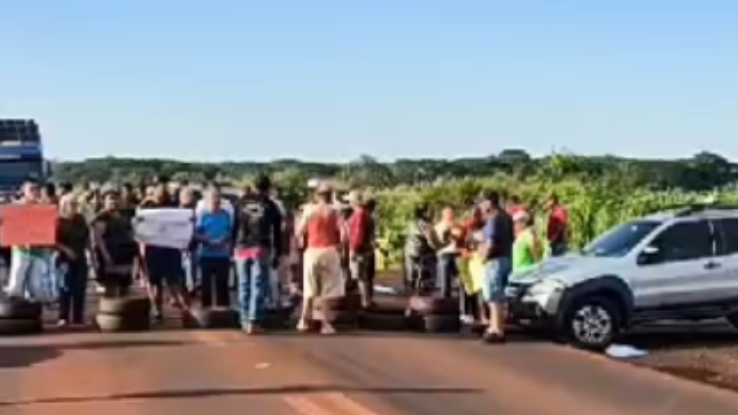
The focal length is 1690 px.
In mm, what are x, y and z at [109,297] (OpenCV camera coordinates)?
(-3381, 1165, 22017)

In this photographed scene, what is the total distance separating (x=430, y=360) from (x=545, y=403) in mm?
3485

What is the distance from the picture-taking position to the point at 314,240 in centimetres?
2083

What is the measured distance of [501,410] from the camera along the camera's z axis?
45.5ft

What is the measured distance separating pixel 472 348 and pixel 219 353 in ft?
10.1

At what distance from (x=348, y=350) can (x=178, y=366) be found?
2.42 meters

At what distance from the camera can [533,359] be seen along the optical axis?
18.2 m

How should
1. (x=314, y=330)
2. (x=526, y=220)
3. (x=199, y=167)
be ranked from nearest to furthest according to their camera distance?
(x=314, y=330)
(x=526, y=220)
(x=199, y=167)

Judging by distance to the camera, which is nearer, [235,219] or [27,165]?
[235,219]

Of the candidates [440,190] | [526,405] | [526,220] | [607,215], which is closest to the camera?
[526,405]

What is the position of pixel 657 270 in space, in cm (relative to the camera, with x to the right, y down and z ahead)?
(376, 82, 2199)

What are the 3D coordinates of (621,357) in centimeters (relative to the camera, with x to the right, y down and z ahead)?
(300, 178, 2001)

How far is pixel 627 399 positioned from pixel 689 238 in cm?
789

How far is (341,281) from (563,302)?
2.81 metres

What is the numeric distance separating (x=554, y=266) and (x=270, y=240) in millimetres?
3815

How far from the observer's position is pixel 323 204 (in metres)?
20.7

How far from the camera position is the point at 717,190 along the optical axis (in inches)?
2028

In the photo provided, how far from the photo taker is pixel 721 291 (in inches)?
877

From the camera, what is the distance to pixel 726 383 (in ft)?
55.2

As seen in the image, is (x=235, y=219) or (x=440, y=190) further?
(x=440, y=190)

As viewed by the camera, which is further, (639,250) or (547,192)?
(547,192)

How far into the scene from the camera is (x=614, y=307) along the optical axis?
2158cm

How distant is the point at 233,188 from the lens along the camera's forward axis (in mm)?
24492
